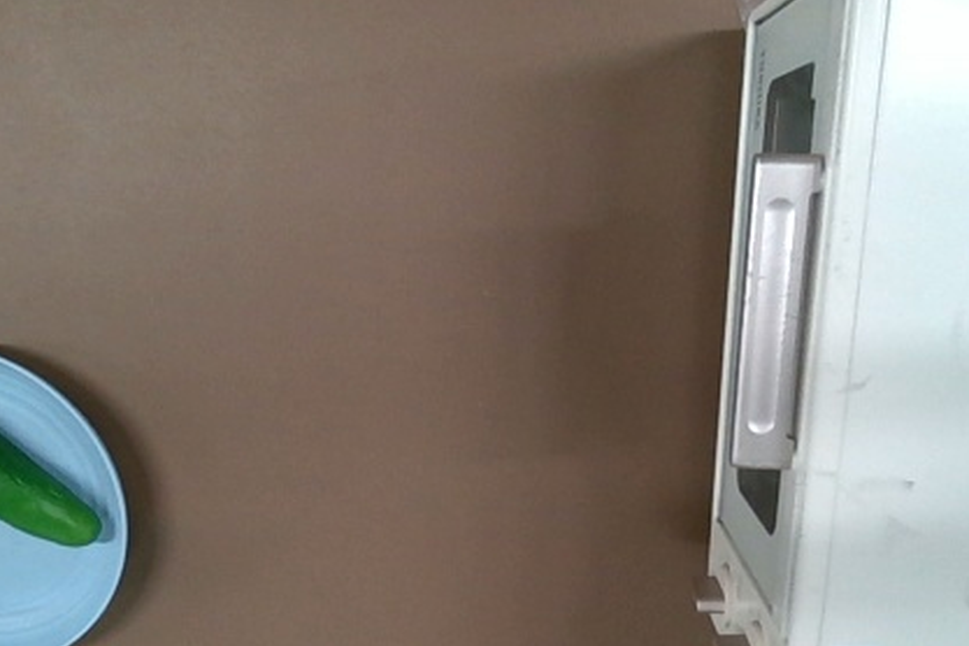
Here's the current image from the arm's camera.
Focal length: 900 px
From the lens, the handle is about 362 millimeters away.
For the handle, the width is 23 millimeters.
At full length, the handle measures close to 131 millimeters.
